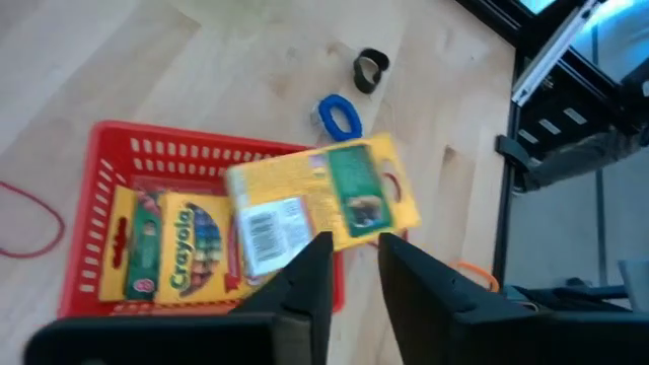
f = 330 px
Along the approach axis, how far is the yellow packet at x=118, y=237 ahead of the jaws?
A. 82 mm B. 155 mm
A.
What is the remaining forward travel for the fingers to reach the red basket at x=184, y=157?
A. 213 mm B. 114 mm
B.
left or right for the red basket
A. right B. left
B.
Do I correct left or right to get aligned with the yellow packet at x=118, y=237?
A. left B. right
A.
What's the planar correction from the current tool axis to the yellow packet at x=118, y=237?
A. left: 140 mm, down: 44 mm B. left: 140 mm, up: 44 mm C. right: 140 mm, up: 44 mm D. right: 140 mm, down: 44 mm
A.
